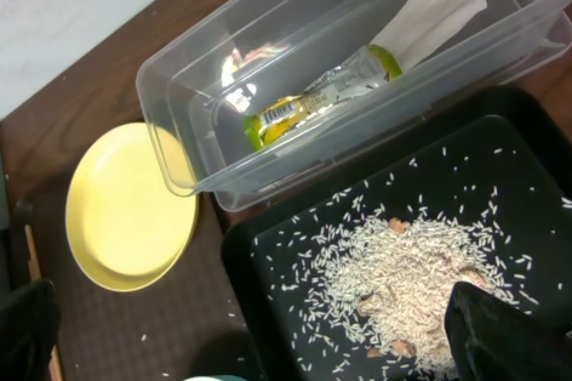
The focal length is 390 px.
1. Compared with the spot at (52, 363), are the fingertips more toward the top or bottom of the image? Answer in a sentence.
The fingertips are closer to the top edge than the spot at (52, 363).
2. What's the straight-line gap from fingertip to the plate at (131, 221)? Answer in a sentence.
From the end effector fingertips to the plate at (131, 221) it is 37.8 centimetres.
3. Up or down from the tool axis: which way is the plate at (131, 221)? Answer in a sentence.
For pointing at the plate at (131, 221), the required vertical shift in the gripper's own frame is down.
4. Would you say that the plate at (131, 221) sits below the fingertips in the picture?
No.
